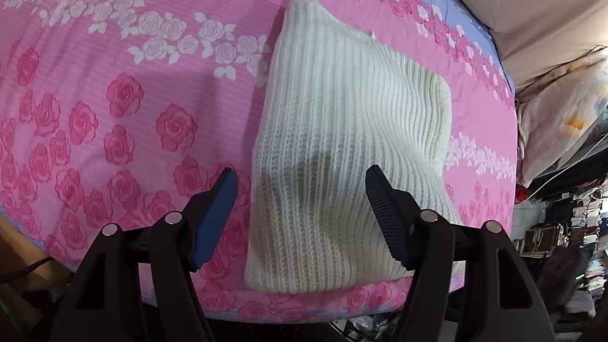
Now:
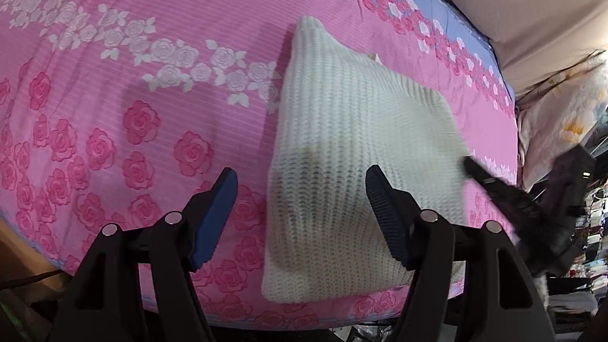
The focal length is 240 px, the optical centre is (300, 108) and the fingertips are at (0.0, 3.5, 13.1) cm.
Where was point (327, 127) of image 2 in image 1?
[317, 100]
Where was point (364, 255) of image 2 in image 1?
[357, 243]
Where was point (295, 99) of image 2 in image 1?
[284, 72]
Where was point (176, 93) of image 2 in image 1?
[161, 66]
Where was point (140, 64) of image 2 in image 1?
[126, 37]
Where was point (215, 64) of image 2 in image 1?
[202, 36]
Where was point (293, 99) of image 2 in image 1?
[282, 71]
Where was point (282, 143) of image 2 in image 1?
[269, 119]
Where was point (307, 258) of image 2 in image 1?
[294, 244]
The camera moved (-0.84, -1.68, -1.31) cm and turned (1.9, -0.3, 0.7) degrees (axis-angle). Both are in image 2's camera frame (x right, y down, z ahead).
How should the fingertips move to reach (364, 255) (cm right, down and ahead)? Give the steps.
Same point in image 1: (357, 243)
Lens distortion: too large to triangulate
Depth ≈ 15.7 cm
Right of the camera ≈ 5.0 cm
Down from the camera ≈ 11.6 cm
Offset = (right, down, depth) - fingertips = (5.0, 11.6, 15.7) - (0.0, 3.5, 13.1) = (5.0, 8.1, 2.6) cm
Between the fingers? no
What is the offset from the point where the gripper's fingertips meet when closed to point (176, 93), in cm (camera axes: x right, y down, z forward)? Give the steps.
Same point in image 1: (161, 66)
Lens distortion: too large to triangulate
Depth ≈ 20.2 cm
Right of the camera ≈ -11.6 cm
Down from the camera ≈ -1.3 cm
Offset = (right, down, depth) - fingertips = (-11.6, -1.3, 20.2) - (0.0, 3.5, 13.1) = (-11.6, -4.8, 7.1) cm
Between the fingers? no
